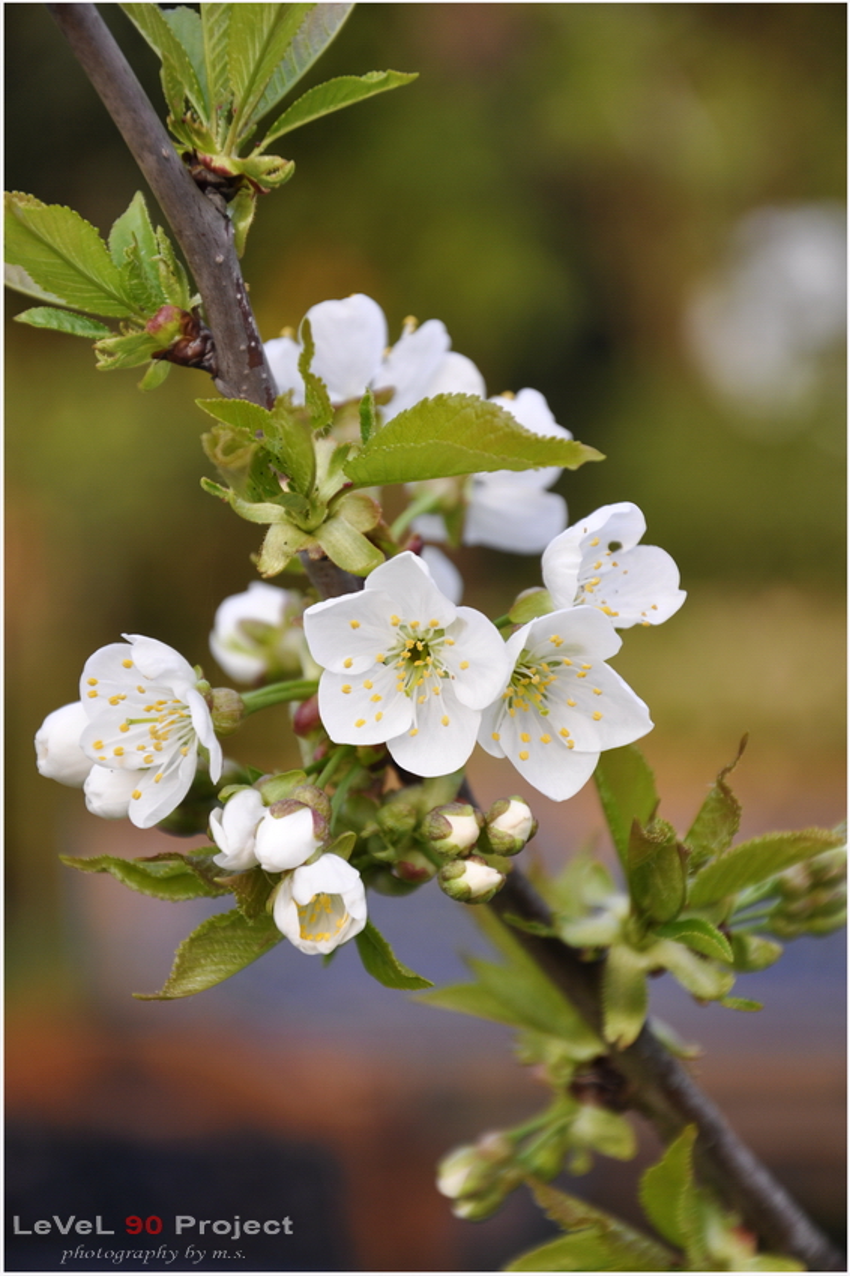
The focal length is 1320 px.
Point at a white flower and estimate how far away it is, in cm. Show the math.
Location: (406, 668)
Edges: (356, 593), (466, 758)
Apparent size = √((466 − 356)² + (758 − 593)²) = 198 px
Physical size ≈ 2.4 cm
Depth = focal length × physical size / apparent size = 1320 × 2.4 / 198 = 16.0 cm
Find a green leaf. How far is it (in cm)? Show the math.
Location: (457, 443)
Edges: (346, 464), (598, 452)
Apparent size = √((598 − 346)² + (464 − 452)²) = 252 px
Physical size ≈ 2.8 cm
Depth = focal length × physical size / apparent size = 1320 × 2.8 / 252 = 14.7 cm
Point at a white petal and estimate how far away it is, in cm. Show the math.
Location: (347, 344)
Edges: (344, 401), (350, 297)
Apparent size = √((350 − 344)² + (401 − 297)²) = 104 px
Physical size ≈ 1.5 cm
Depth = focal length × physical size / apparent size = 1320 × 1.5 / 104 = 19.0 cm
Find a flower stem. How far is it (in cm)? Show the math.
Location: (278, 694)
Edges: (244, 703), (317, 683)
Apparent size = √((317 − 244)² + (703 − 683)²) = 76 px
Physical size ≈ 1.0 cm
Depth = focal length × physical size / apparent size = 1320 × 1.0 / 76 = 17.4 cm
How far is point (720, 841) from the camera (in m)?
0.176
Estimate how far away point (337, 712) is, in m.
0.161
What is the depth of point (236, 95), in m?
0.153
